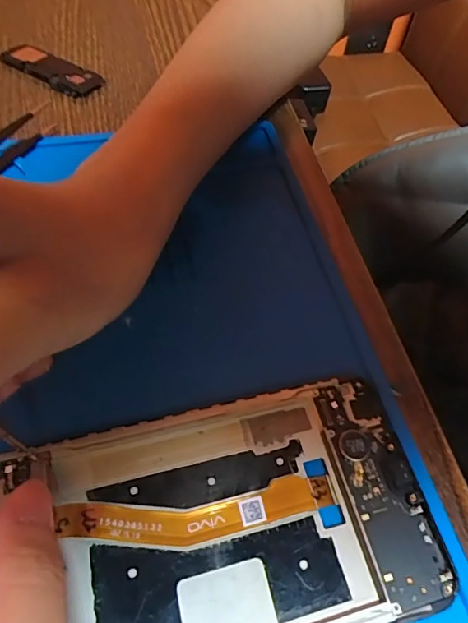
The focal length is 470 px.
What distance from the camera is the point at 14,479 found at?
0.14 meters

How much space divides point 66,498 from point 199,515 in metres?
0.04

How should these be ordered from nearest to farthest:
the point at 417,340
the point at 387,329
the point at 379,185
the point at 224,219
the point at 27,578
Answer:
the point at 27,578 < the point at 387,329 < the point at 224,219 < the point at 417,340 < the point at 379,185

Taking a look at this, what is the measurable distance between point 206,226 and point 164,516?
0.384 ft

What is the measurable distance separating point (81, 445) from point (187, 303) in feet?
0.21

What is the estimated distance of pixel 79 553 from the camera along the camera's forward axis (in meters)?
0.13

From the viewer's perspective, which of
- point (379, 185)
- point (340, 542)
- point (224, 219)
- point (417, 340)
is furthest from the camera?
point (379, 185)

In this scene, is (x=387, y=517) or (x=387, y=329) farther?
(x=387, y=329)

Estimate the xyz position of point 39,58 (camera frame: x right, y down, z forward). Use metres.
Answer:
(-0.114, -0.148, 0.276)

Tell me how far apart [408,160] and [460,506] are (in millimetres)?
468

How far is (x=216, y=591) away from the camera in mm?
131

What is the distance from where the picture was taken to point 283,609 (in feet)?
0.42

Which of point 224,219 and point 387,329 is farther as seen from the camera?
point 224,219

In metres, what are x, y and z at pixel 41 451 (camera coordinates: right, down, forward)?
(-0.058, 0.042, 0.146)

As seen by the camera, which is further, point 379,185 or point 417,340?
point 379,185

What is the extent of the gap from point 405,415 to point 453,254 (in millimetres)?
442

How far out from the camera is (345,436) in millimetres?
152

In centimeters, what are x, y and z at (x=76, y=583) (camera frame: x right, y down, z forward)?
(-4.2, 7.3, 13.0)

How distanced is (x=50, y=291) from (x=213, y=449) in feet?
0.23

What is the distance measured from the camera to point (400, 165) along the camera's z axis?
53.4 cm

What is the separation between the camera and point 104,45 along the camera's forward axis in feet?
0.96

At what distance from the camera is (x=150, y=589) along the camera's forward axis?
12.9 cm

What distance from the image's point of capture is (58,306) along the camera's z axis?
12.0 centimetres
